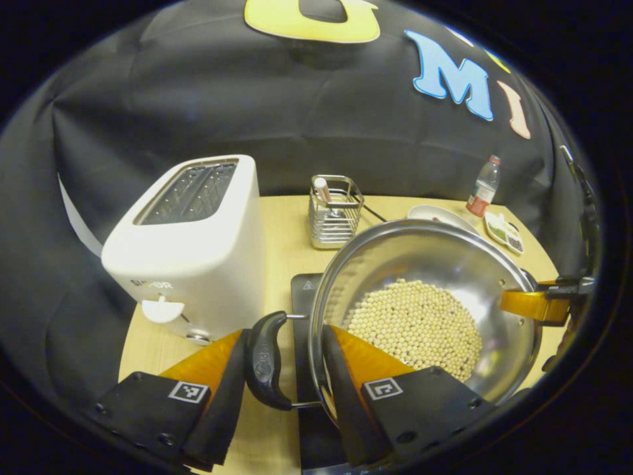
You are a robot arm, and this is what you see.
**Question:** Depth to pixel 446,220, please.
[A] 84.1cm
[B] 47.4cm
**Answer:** B

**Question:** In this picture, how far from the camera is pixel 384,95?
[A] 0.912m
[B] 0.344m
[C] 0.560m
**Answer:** B

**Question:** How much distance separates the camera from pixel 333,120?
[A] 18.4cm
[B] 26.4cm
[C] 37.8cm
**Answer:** C

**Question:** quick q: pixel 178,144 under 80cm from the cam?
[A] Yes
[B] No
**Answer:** A

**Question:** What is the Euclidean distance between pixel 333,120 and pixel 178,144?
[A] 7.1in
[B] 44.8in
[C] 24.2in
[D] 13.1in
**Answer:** D

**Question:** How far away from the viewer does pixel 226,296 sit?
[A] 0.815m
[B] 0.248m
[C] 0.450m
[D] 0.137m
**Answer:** D

